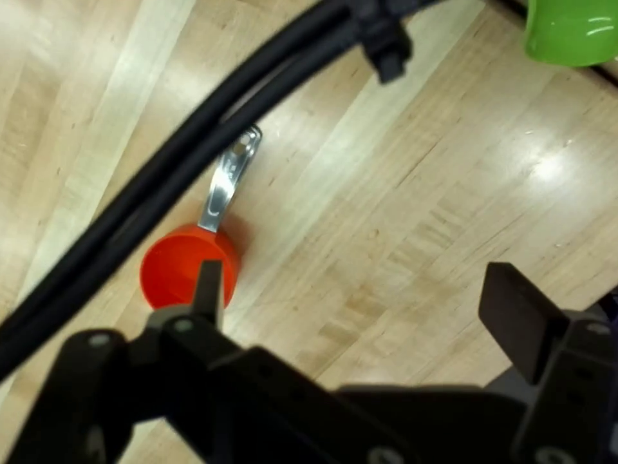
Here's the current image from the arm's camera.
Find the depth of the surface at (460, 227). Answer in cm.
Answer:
30.8 centimeters.
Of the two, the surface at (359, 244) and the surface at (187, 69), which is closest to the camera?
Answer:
The surface at (187, 69).
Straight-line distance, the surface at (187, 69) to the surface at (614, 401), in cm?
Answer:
25.9 centimeters.
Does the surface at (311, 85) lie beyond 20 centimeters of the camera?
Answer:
Yes.
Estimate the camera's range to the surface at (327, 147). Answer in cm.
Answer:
29.1 centimeters.
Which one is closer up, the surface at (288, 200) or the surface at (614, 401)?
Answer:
The surface at (614, 401).
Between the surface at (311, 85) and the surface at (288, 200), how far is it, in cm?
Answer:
7.5 centimeters.
